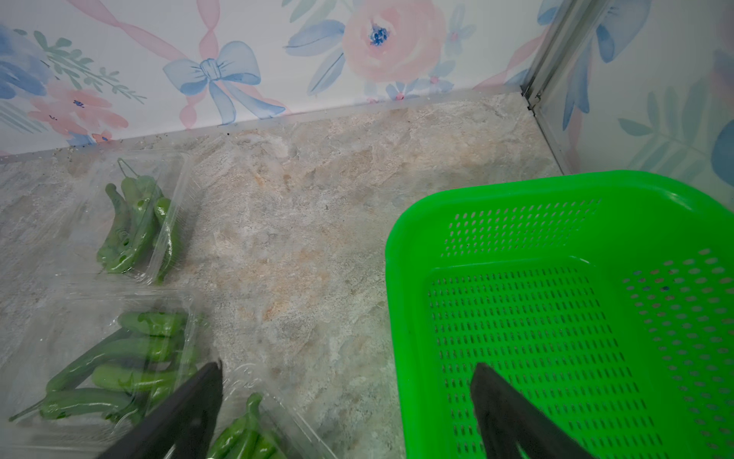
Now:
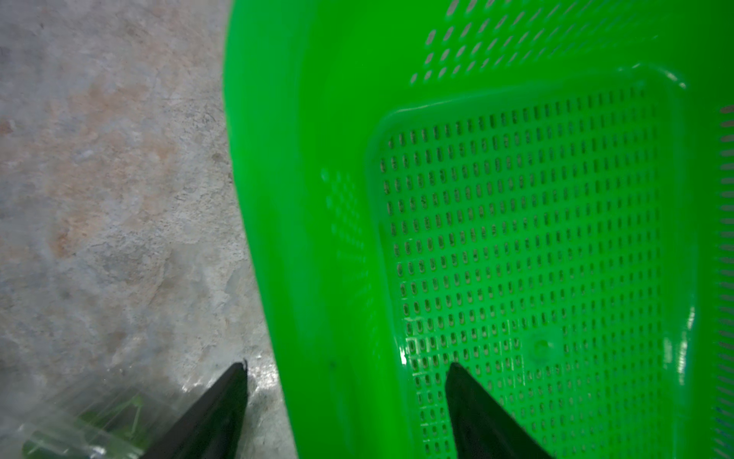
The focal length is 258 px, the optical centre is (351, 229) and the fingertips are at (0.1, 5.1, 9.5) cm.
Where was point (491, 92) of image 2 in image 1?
[483, 262]
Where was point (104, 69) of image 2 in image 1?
[309, 243]
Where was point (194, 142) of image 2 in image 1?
[338, 274]
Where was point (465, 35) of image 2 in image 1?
[467, 239]
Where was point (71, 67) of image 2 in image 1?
[297, 241]
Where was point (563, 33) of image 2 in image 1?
[522, 240]
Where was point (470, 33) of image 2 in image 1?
[469, 239]
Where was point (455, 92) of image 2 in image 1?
[463, 261]
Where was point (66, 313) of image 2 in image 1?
[256, 351]
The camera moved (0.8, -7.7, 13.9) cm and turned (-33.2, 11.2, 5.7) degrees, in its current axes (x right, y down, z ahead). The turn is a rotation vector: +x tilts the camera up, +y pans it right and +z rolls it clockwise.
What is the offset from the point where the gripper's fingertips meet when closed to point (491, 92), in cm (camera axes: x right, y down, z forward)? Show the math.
In image 1: (483, 262)
Lens distortion: small
With the camera's turn undone = (483, 262) rotated by (33.2, -11.2, -5.7) degrees = (429, 95)
Shift in x = 429 - 491 = -62 px
Pixels from centre = 429 - 351 = 78 px
Depth = (focal length · move right - pixels from centre · move ahead) / shift = (258 · 0.8 - 78 · 13.9) / (-62) = (206.4 - 1084.2) / (-62) = -877.8 / (-62) = 14.2 cm
Right of the camera ≈ 7.8 cm
Down from the camera ≈ -7.0 cm
Offset = (right, down, depth) - fingertips = (7.8, -7.0, 14.2) - (0.1, 5.1, 9.5) = (7.7, -12.1, 4.7) cm
Between the fingers? no
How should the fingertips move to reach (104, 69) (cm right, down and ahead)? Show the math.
In image 1: (309, 243)
Lens distortion: small
With the camera's turn undone = (309, 243) rotated by (33.2, -11.2, -5.7) degrees = (236, 84)
Shift in x = 236 - 104 = 132 px
Pixels from centre = 236 - 351 = -115 px
Depth = (focal length · move right - pixels from centre · move ahead) / shift = (258 · 0.8 - (-115) · 13.9) / 132 = (206.4 - (-1598.5)) / 132 = 1804.9 / 132 = 13.7 cm
Right of the camera ≈ -13.1 cm
Down from the camera ≈ -8.0 cm
Offset = (right, down, depth) - fingertips = (-13.1, -8.0, 13.7) - (0.1, 5.1, 9.5) = (-13.2, -13.1, 4.2) cm
Between the fingers? no
